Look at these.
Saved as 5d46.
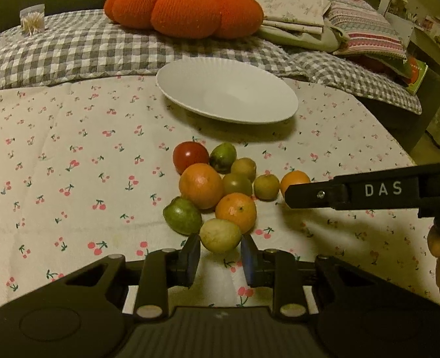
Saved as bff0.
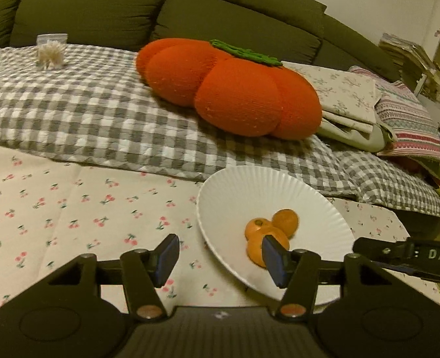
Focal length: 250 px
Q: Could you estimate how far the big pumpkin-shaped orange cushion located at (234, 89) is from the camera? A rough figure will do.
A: 315 mm
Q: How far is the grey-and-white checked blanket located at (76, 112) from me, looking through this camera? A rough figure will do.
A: 293 mm
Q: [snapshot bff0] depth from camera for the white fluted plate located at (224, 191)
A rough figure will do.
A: 301 mm
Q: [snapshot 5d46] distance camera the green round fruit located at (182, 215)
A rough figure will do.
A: 193 mm
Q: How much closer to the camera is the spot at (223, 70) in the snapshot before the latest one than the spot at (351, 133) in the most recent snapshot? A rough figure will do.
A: 143 mm
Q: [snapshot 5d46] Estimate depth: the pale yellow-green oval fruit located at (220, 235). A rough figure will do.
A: 150 mm
